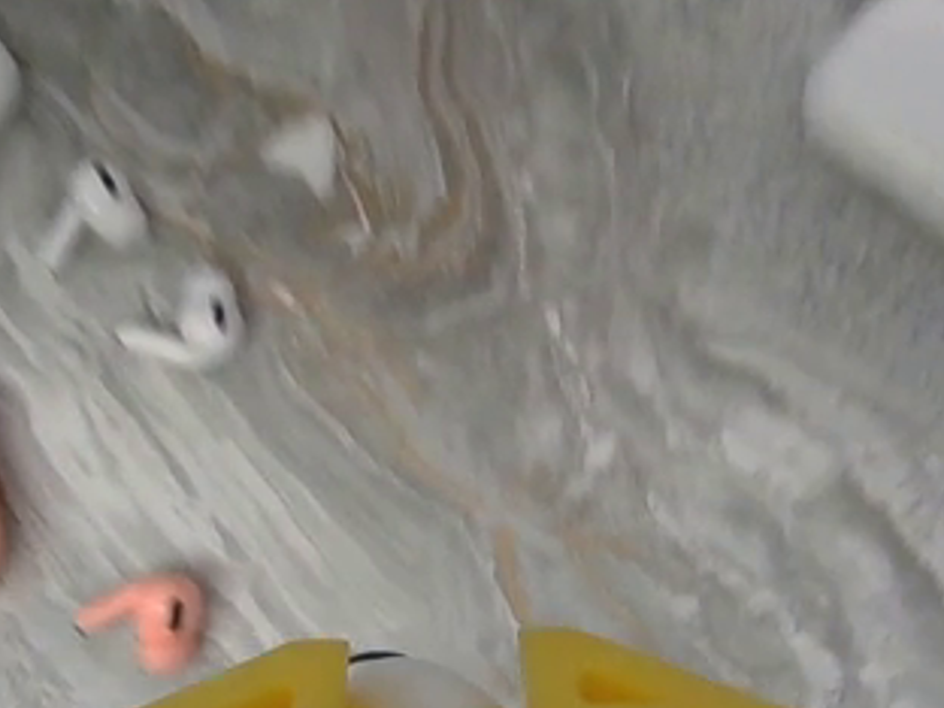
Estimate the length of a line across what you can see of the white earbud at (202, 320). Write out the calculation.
Real span ≈ 2.6 cm
Edges: (153, 359), (234, 295)
Span in the image = sqrt((234 - 153)^2 + (359 - 295)^2) = 103 px
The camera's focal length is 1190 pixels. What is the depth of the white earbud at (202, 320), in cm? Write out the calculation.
Distance from the camera = focal length * real span / span in the image = 1190 * 2.6 / 103 = 30.0 cm
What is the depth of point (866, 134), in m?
0.25
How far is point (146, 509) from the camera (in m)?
0.28
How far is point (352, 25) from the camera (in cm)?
30.6
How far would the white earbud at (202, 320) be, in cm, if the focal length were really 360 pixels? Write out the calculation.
Distance from the camera = focal length * real span / span in the image = 360 * 2.6 / 103 = 9.1 cm
